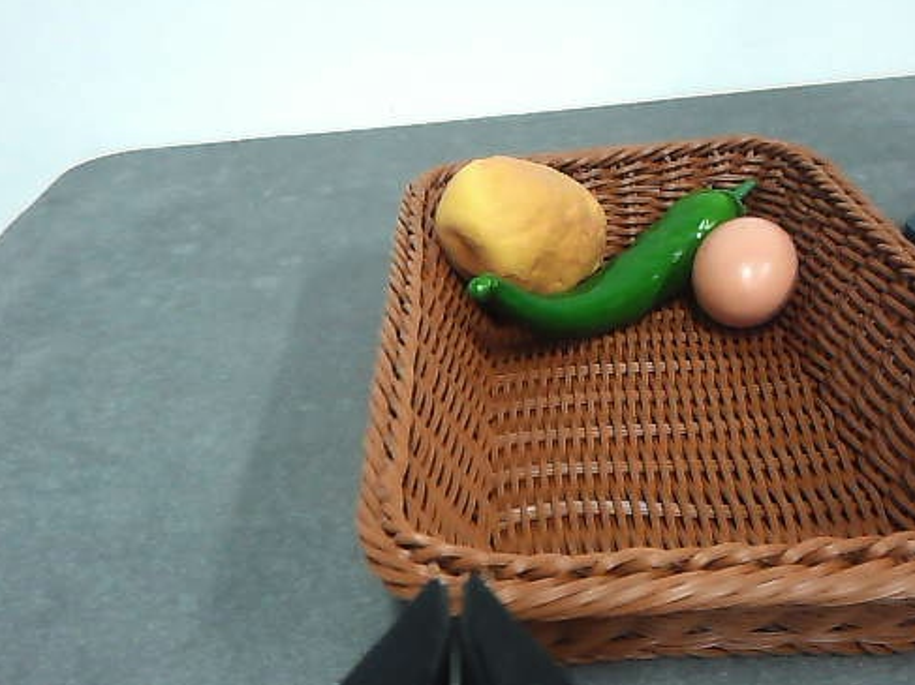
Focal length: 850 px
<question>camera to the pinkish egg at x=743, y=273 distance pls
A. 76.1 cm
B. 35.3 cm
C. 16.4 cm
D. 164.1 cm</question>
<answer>B.</answer>
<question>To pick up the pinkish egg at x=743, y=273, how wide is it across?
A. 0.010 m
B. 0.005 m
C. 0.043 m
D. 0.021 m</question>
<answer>C.</answer>
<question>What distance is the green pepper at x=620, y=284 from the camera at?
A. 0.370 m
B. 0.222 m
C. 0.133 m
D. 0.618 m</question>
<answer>A.</answer>
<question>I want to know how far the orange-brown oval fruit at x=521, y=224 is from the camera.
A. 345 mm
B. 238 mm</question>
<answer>A.</answer>
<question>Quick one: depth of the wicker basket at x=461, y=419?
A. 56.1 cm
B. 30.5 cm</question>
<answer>B.</answer>
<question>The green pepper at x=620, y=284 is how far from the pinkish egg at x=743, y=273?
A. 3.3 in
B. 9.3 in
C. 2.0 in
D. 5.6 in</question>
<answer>C.</answer>
